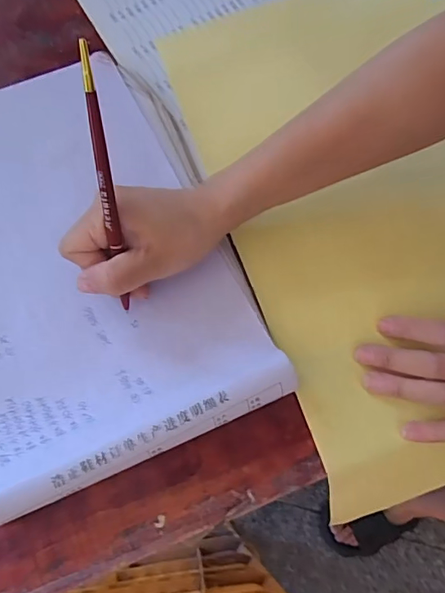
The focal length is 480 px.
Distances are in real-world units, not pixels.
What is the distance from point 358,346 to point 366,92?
0.167 m

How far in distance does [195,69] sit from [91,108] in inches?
8.24

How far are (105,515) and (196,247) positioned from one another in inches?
7.08

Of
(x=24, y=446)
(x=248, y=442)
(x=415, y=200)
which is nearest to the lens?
(x=24, y=446)

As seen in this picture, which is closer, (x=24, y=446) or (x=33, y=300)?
(x=24, y=446)

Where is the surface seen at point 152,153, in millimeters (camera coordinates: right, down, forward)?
(-58, -114, 380)

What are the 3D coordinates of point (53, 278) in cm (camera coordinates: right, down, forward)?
(-12.4, -1.3, 33.8)

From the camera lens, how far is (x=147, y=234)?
0.297 metres

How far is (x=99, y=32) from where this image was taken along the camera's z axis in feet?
1.403

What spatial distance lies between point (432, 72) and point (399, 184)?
0.371 feet

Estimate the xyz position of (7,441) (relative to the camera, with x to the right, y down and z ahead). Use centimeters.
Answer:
(-13.5, 9.0, 28.8)

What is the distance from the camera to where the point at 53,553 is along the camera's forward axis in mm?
288

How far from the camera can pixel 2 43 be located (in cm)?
42.0

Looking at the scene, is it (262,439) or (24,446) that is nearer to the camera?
(24,446)

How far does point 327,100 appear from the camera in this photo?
0.314 metres

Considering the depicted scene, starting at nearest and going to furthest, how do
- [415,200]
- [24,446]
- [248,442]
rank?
[24,446], [248,442], [415,200]

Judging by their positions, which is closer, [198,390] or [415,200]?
[198,390]

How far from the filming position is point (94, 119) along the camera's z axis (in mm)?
248

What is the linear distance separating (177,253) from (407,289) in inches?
7.17

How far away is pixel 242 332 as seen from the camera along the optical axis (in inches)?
12.81

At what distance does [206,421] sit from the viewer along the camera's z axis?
0.977 feet

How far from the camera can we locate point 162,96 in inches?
15.98

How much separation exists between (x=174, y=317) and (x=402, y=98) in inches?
7.78
